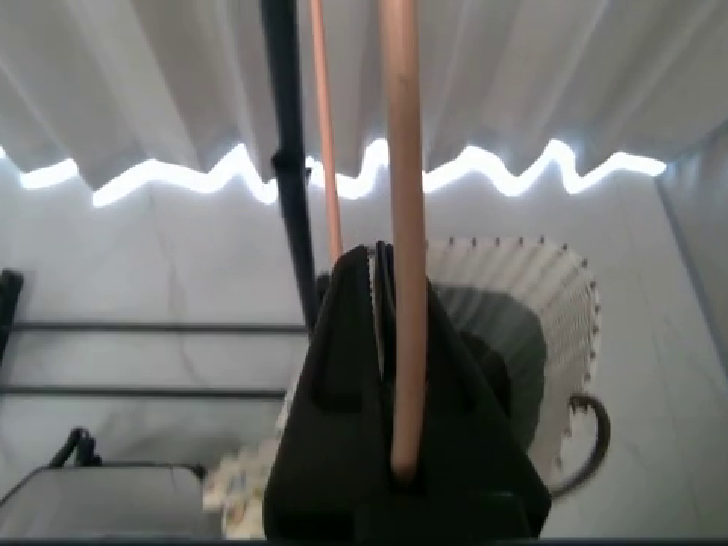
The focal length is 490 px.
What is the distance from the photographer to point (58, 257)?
110.4 centimetres

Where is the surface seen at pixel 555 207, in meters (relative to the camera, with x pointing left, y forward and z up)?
(-0.473, 1.238, 0.164)

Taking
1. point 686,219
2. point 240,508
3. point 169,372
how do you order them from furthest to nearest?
point 686,219 → point 169,372 → point 240,508

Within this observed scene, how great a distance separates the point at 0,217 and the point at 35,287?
0.708 feet

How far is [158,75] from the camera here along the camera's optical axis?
0.938 metres

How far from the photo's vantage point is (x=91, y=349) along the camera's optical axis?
40.68 inches

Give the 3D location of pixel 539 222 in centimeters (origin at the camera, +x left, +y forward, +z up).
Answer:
(-42.5, 121.9, 12.5)

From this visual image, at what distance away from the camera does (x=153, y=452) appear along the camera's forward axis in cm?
97.0

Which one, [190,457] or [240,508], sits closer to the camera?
[240,508]

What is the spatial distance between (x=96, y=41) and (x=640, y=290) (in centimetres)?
126.8

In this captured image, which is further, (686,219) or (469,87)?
(686,219)

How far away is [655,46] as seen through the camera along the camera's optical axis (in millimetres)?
960

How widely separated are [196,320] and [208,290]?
0.075 metres

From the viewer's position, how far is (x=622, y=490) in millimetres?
996

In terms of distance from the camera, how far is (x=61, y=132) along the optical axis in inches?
41.08

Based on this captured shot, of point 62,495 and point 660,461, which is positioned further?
point 660,461

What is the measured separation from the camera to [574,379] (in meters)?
0.645

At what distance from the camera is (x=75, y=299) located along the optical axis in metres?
1.073

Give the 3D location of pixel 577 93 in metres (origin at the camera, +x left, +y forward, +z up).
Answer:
(-0.448, 1.054, 0.380)

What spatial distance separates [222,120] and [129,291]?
1.461 feet

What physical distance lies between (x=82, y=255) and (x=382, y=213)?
71.9cm

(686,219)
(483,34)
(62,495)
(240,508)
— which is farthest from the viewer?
(686,219)

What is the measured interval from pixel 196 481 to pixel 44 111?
0.842 m
